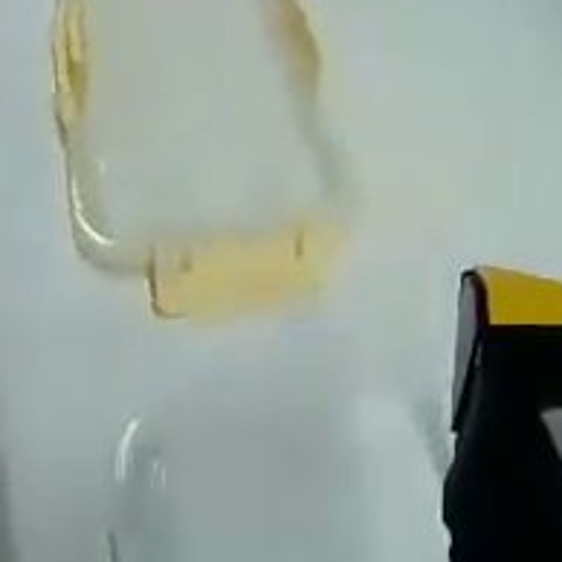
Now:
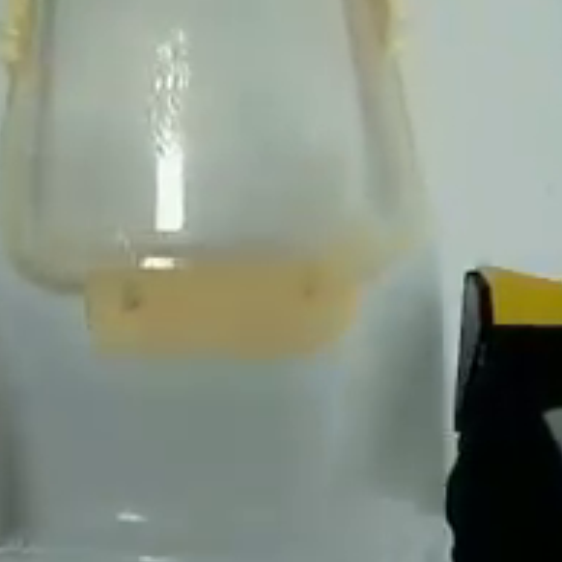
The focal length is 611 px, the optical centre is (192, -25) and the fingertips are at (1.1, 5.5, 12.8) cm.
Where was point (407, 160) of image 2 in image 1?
[343, 167]
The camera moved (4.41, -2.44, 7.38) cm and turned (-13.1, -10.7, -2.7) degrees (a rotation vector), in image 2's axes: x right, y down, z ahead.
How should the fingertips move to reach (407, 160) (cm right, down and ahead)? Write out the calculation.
Same point in image 1: (343, 167)
Lens distortion: noticeable, but triangulation still works here
With the camera's turn undone = (343, 167) rotated by (13.1, 10.7, 2.7) degrees = (455, 38)
Shift in y = 38 - 160 = -122 px
Pixels from centre = 38 - (-25) = 63 px
Depth = (focal length * move down - pixels from centre * move ahead) / shift = (611 * (-2.44) - 63 * 7.38) / (-122) = (-1490.84 - 464.94) / (-122) = -1955.78 / (-122) = 16.0 cm
Right of the camera ≈ 6.1 cm
Down from the camera ≈ 5.3 cm
From the fingertips = (right, down, depth) - fingertips = (6.1, 5.3, 16.0) - (1.1, 5.5, 12.8) = (5.0, -0.2, 3.2) cm
Between the fingers? no
